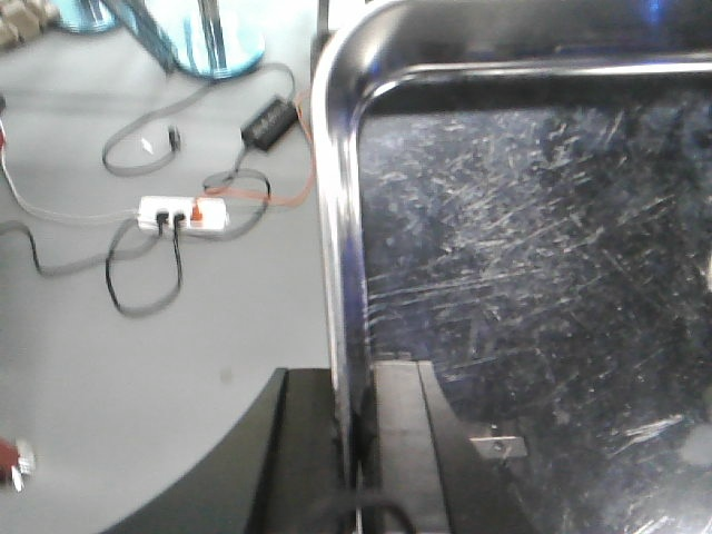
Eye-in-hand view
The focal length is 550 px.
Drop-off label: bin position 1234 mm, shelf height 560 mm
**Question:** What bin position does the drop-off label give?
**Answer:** 1234 mm

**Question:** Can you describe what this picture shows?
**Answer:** A close view of a scuffed, shiny metal tray or basin with a rounded rim, above a grey floor with cables and plugs on it.

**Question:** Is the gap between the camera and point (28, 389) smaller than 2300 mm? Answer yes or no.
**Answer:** Yes

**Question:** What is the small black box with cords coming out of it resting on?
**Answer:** The grey floor

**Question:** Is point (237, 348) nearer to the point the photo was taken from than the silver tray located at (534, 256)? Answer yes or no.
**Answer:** No

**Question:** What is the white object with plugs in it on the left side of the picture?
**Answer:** A power strip

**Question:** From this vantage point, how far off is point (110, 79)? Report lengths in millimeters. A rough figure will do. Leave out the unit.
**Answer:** 1831

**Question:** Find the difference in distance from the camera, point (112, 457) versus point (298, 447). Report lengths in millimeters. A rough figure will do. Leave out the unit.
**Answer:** 982

